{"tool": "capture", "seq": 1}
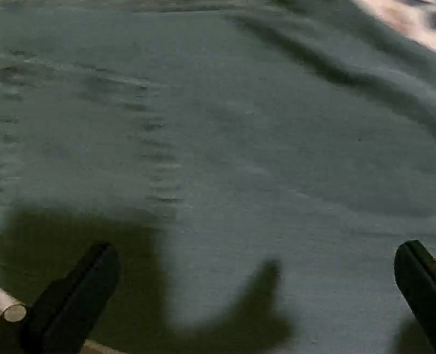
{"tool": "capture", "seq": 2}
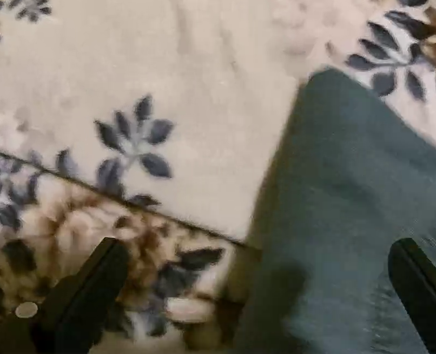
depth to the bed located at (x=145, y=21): 0.193 m
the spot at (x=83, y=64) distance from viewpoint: 0.188 m
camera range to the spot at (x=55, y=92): 0.188 m
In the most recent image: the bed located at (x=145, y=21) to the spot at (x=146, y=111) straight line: 0.061 m
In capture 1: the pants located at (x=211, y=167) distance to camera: 0.165 m
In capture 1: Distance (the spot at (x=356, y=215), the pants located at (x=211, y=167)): 0.078 m
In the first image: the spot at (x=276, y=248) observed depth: 0.160 m
